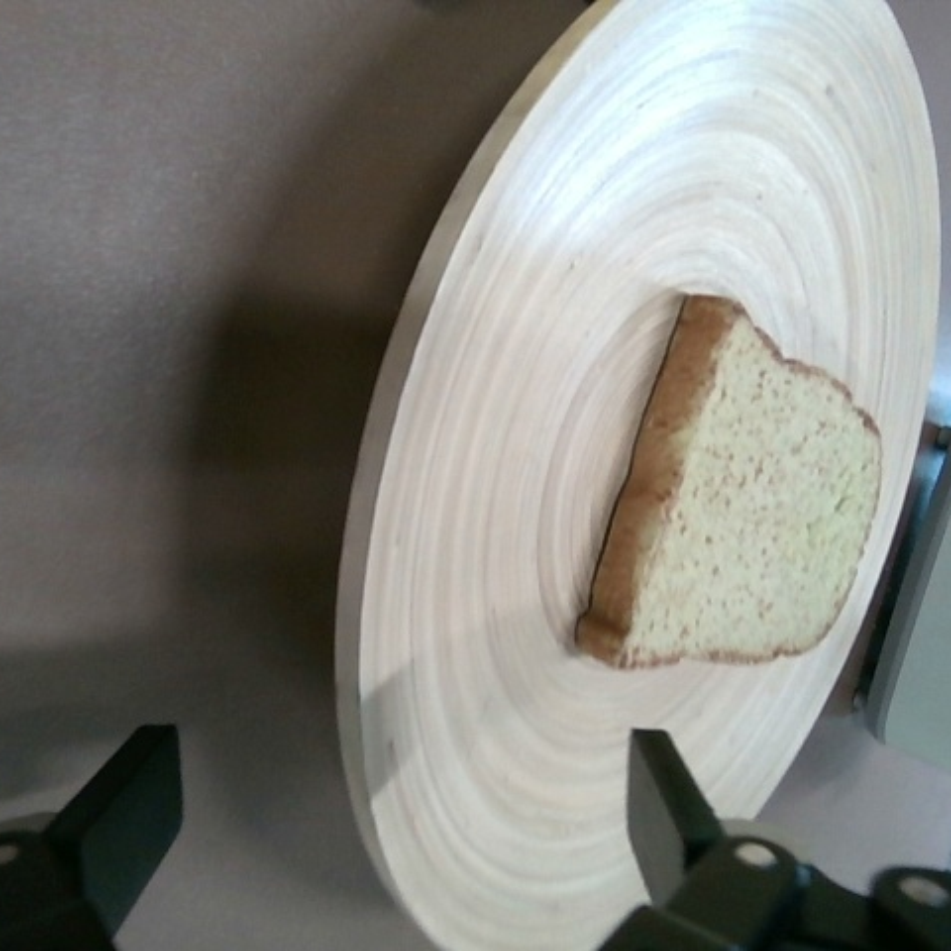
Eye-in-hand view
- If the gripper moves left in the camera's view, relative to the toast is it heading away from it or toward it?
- Away from it.
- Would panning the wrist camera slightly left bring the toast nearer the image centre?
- No.
